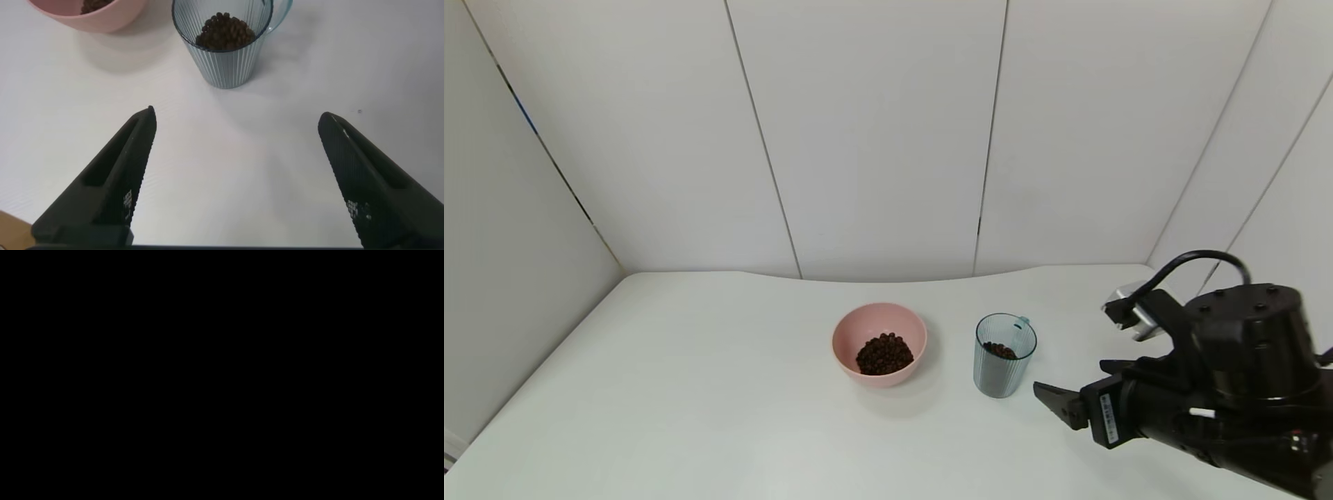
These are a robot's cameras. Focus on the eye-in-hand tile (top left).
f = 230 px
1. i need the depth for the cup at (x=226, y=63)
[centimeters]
The cup at (x=226, y=63) sits about 20.4 centimeters away.
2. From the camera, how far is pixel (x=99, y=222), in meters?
The camera is 0.066 meters from pixel (x=99, y=222).
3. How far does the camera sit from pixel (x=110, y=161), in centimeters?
The depth is 8.5 centimeters.
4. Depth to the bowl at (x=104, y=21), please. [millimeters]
About 259 millimeters from the camera.
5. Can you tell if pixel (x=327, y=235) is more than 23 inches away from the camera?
nope
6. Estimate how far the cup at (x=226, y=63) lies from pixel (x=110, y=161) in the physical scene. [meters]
It's about 0.147 meters.
